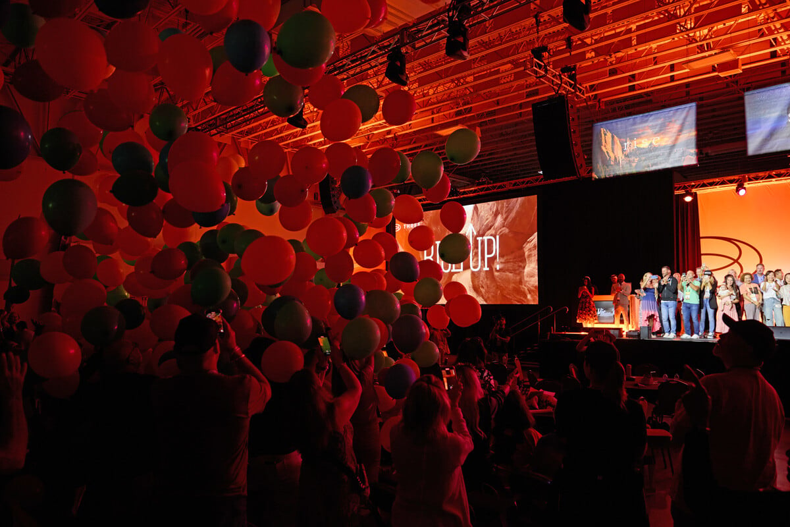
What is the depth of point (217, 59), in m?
2.889
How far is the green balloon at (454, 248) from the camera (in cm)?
369.3
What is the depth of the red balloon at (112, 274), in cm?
354.9
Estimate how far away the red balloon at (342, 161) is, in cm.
327.5
